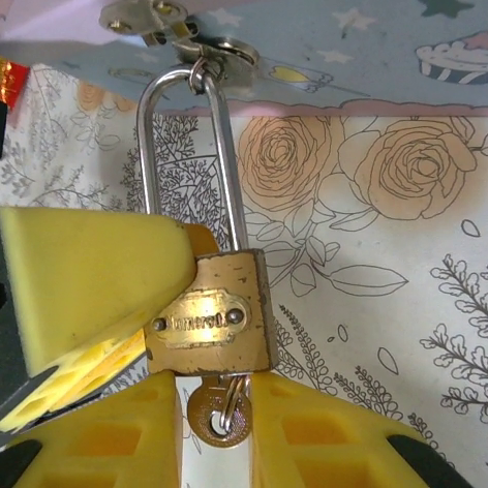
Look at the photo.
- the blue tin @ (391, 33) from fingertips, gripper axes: 3.1 centimetres right, 7.5 centimetres up, 1.0 centimetres forward
